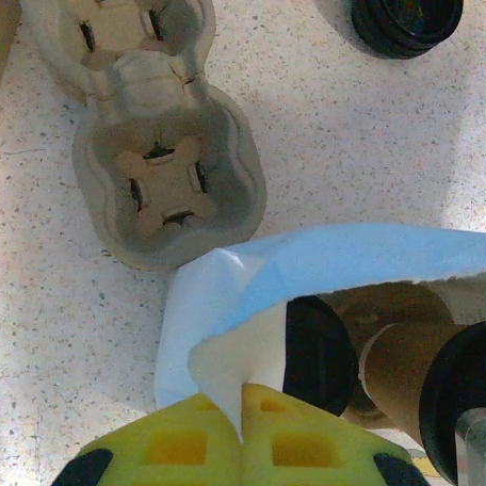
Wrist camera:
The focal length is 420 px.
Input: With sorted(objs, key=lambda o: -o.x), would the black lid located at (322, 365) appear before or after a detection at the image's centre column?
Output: before
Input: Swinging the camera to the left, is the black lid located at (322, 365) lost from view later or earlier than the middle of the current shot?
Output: earlier
